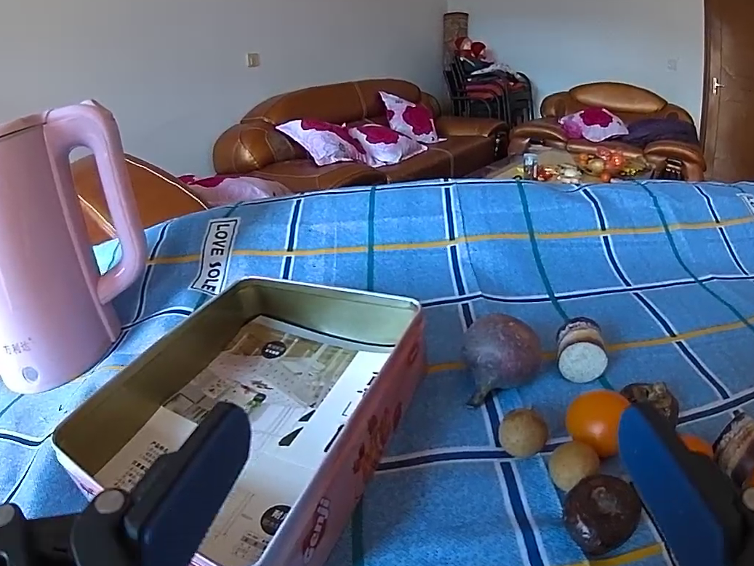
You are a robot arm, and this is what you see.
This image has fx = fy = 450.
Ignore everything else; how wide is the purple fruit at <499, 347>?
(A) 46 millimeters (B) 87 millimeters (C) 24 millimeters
A
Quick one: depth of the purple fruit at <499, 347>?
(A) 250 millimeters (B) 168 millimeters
A
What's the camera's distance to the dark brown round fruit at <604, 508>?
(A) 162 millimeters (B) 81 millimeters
A
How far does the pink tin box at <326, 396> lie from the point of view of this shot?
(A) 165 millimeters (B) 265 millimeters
B
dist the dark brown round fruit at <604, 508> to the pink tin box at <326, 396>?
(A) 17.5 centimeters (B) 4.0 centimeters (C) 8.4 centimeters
A
